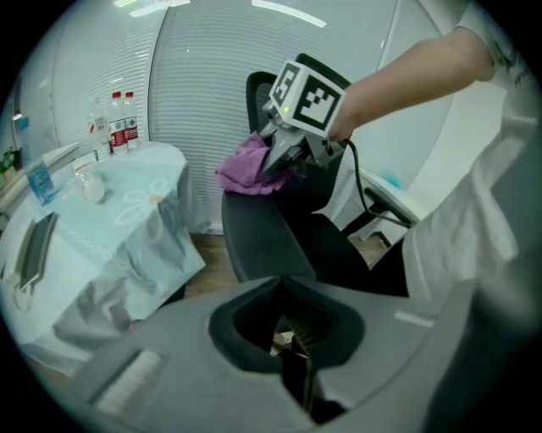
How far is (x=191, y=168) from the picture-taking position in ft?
2.05

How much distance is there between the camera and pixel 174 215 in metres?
0.23

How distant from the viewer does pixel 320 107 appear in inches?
4.28

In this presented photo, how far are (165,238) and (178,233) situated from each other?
0.06m

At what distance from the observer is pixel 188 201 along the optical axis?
0.39 metres

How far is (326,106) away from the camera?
0.11 meters

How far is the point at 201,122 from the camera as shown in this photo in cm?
48.3

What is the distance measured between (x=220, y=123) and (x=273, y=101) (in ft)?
1.80

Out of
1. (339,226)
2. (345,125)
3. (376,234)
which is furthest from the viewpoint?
(376,234)

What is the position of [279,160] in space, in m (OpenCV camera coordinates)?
(0.006, -0.080, 0.176)

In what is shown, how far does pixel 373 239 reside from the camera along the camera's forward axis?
5.107 feet

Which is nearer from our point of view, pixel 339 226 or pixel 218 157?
pixel 218 157

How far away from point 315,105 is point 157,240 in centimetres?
28.8

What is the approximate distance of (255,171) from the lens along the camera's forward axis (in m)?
0.19

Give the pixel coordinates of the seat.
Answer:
(271, 229)

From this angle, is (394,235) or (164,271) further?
(394,235)

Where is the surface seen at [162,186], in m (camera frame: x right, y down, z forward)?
(-0.232, -0.059, 0.206)

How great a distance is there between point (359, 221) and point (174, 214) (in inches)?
25.63

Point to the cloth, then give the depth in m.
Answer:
[246, 170], 0.192 m
